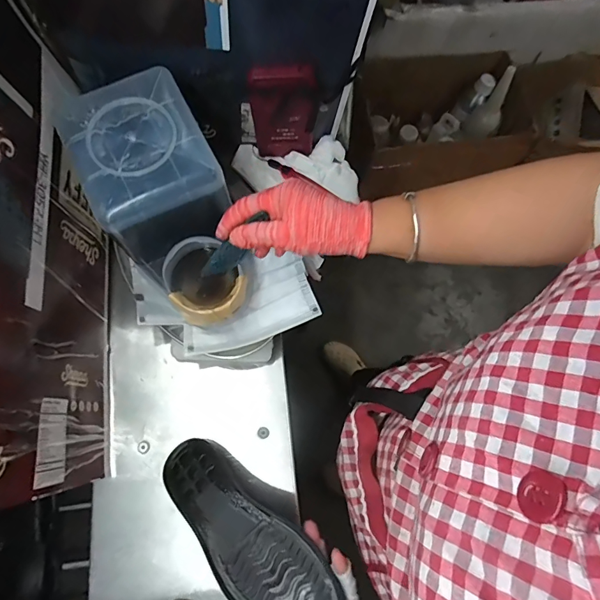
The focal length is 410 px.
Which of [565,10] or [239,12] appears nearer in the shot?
[239,12]

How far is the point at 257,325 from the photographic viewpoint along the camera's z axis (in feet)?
1.71

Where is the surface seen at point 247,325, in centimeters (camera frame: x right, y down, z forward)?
(-6.6, 3.2, 52.4)

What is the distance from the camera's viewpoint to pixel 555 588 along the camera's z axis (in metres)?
0.18

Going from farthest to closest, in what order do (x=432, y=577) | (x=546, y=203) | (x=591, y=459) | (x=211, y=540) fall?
(x=211, y=540), (x=546, y=203), (x=432, y=577), (x=591, y=459)

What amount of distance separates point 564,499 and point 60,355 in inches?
17.47

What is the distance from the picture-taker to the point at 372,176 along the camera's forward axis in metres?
1.09

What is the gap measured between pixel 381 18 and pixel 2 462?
3.858 feet

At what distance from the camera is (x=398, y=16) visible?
3.310 feet

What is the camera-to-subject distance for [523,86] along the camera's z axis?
3.931 feet

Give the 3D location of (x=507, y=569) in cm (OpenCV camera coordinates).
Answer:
(9.7, 12.6, 19.4)

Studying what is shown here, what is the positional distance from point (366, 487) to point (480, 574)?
0.22 meters

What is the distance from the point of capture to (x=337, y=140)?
60.8cm

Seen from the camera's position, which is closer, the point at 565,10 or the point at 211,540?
the point at 211,540

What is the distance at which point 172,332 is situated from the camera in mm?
523

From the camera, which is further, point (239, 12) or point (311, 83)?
point (311, 83)

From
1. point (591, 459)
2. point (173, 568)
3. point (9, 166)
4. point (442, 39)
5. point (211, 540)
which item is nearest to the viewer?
point (591, 459)

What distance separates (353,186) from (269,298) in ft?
0.72

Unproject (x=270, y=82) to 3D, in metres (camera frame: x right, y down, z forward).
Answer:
(-0.034, -0.253, 0.481)

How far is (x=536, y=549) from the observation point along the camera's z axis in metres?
0.19

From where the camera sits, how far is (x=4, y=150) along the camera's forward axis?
375 mm

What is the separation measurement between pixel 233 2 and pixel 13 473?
0.47 metres

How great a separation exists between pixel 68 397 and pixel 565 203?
0.51 m
